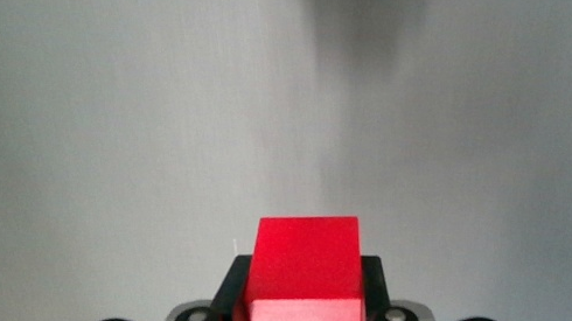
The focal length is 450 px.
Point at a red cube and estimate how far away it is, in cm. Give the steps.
Pixel: (305, 285)
Edge pixels: (245, 291), (362, 291)
Size in the image = 362 − 245 = 117 px
Real size ≈ 3.4 cm
Distance from the camera = focal length × real size ÷ size in the image = 450 × 3.4 ÷ 117 = 13.1 cm
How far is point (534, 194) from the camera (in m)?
0.266
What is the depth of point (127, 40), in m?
0.209
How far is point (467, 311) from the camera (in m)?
0.327
